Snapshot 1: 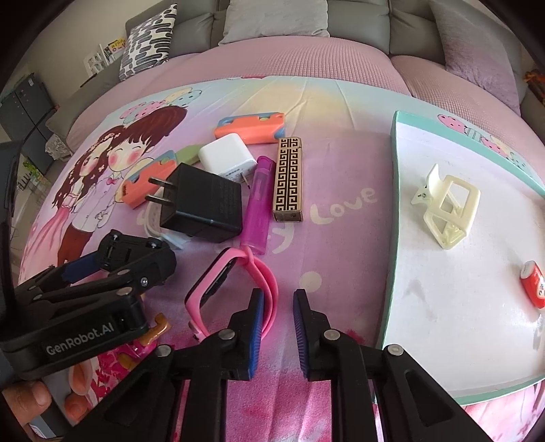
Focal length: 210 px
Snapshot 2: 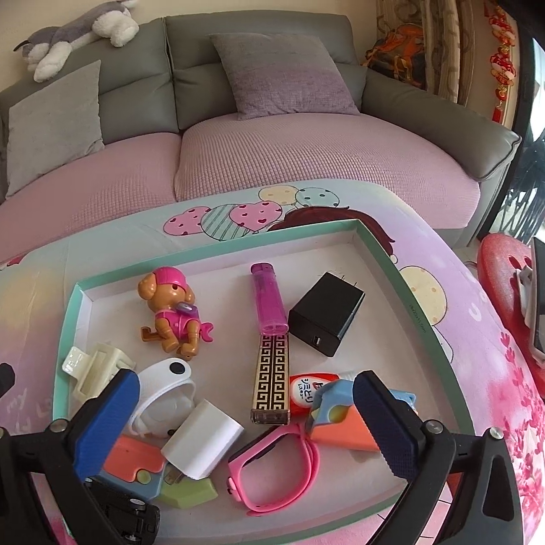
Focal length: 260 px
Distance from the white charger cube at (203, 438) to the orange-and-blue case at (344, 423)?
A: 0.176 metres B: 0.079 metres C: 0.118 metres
B: 0.079 metres
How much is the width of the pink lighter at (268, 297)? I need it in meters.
0.020 metres.
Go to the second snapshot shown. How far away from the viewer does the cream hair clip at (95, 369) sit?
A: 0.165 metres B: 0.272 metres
A: 0.165 metres
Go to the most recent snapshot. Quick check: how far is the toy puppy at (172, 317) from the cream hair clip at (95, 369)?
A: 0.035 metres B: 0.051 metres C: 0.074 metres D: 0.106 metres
C: 0.074 metres
